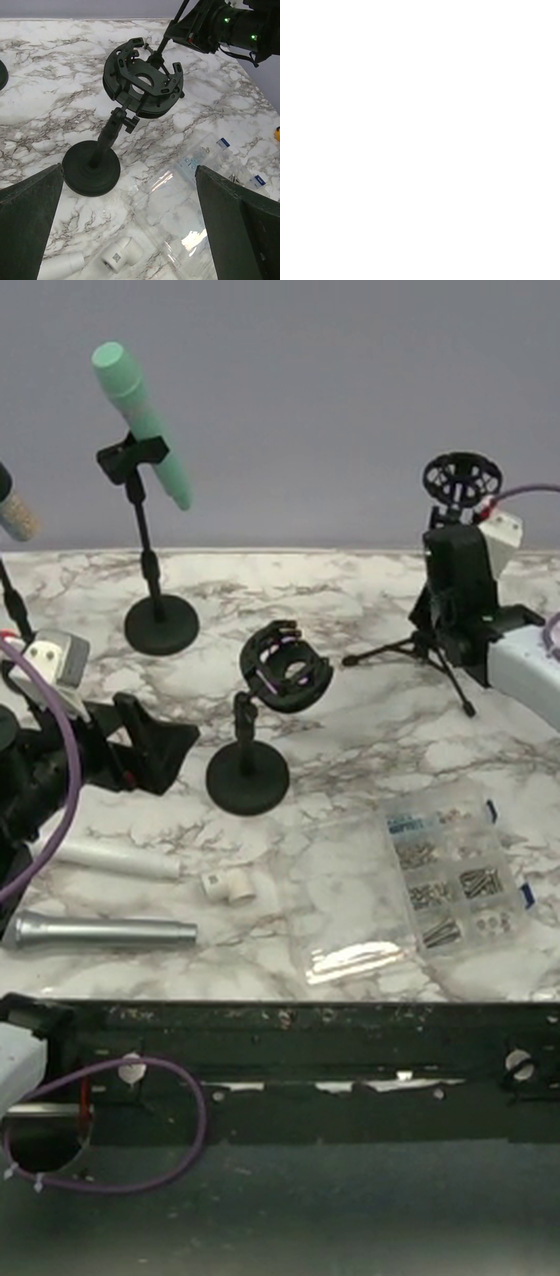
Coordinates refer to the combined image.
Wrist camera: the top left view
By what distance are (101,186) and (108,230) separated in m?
0.076

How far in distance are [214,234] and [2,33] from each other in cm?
60.2

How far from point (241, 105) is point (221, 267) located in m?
0.683

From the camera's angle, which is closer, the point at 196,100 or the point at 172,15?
the point at 196,100

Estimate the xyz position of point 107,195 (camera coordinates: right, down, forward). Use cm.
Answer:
(-6.0, 10.2, 42.2)

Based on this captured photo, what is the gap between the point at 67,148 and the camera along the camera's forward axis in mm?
438

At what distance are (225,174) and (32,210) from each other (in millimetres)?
510

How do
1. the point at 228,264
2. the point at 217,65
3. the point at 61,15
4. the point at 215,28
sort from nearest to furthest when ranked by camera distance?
the point at 228,264 < the point at 215,28 < the point at 61,15 < the point at 217,65

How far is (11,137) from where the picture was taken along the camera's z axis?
409mm

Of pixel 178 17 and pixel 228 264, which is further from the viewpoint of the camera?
pixel 178 17

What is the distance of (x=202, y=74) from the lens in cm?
71.0

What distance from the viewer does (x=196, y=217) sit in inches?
18.35

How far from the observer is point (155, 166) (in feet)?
1.606

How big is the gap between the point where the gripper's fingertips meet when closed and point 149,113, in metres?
0.153

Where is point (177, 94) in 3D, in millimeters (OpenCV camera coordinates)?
(49, -60, 300)

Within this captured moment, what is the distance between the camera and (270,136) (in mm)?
684

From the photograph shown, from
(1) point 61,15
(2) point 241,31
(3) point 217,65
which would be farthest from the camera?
(3) point 217,65

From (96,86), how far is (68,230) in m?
0.322

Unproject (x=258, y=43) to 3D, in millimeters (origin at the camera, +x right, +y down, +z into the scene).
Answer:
(178, -146, 344)

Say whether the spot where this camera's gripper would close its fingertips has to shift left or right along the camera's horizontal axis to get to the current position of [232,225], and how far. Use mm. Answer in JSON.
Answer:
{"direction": "right", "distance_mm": 46}

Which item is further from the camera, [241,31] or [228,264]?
[241,31]

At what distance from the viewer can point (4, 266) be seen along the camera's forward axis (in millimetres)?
85

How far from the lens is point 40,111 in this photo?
45.3cm

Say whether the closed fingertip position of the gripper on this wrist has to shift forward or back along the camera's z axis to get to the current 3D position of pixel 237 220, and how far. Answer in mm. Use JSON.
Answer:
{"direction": "back", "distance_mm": 60}

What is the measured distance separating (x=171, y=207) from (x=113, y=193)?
0.404ft

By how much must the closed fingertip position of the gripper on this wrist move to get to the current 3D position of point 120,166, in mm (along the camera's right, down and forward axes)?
(-32, 33, 311)

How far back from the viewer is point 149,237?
41.2 cm
